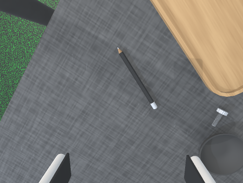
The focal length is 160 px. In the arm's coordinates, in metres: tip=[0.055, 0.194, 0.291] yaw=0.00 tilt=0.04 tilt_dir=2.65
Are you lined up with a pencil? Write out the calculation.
Pencil: pixel (137, 78)
Going straight down, the gripper lands at: (131, 86)
Offset right in the picture ≈ 0.011 m
Offset up in the picture ≈ 0.016 m
Picture right, in the arm's axes = (cos(yaw), sin(yaw)) = (cos(0.00), sin(0.00)) = (1.000, 0.000)
Picture up, in the arm's axes = (-sin(yaw), cos(yaw)) = (0.000, 1.000)
Move = offset right · picture right + offset up · picture up = 0.011 · (1.000, 0.000) + 0.016 · (0.000, 1.000) = (0.011, 0.016) m
Target = tip + move = (0.055, 0.194) + (0.011, 0.016) = (0.066, 0.210) m
Distance to move = √(0.011² + 0.016²) = 0.019 m
Lined up (within 0.02 m)? 0.019 < 0.02, so yes
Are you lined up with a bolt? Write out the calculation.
Bolt: pixel (219, 116)
Going straight down, the gripper lands at: (131, 86)
Offset right in the picture ≈ 0.171 m
Offset up in the picture ≈ -0.056 m
Picture right, in the arm's axes = (cos(yaw), sin(yaw)) = (cos(0.00), sin(0.00)) = (1.000, 0.000)
Picture up, in the arm's axes = (-sin(yaw), cos(yaw)) = (0.000, 1.000)
Move = offset right · picture right + offset up · picture up = 0.171 · (1.000, 0.000) + (-0.056) · (0.000, 1.000) = (0.171, -0.056) m
Target = tip + move = (0.055, 0.194) + (0.171, -0.056) = (0.226, 0.138) m
Distance to move = √(0.171² + (-0.056)²) = 0.180 m
Lined up (within 0.02 m)? 0.180 ≥ 0.02, so no
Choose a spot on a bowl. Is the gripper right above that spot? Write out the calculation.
Bowl: pixel (222, 154)
Going straight down, the gripper lands at: (131, 86)
Offset right in the picture ≈ 0.192 m
Offset up in the picture ≈ -0.144 m
Picture right, in the arm's axes = (cos(yaw), sin(yaw)) = (cos(0.00), sin(0.00)) = (1.000, 0.000)
Picture up, in the arm's axes = (-sin(yaw), cos(yaw)) = (0.000, 1.000)
Move = offset right · picture right + offset up · picture up = 0.192 · (1.000, 0.000) + (-0.144) · (0.000, 1.000) = (0.192, -0.144) m
Target = tip + move = (0.055, 0.194) + (0.192, -0.144) = (0.247, 0.050) m
Distance to move = √(0.192² + (-0.144)²) = 0.240 m
Lined up (within 0.02 m)? 0.240 ≥ 0.02, so no
